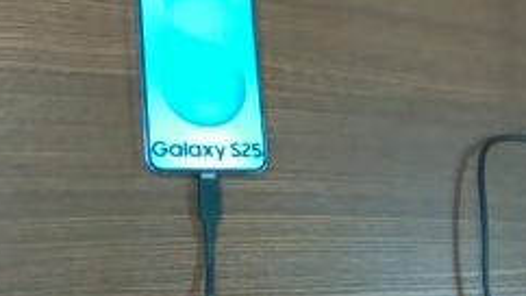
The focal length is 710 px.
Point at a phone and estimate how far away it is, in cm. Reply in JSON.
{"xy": [198, 25], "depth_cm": 40.0}
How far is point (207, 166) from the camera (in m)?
0.39
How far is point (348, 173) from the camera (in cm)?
43.6
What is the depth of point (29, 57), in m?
0.37
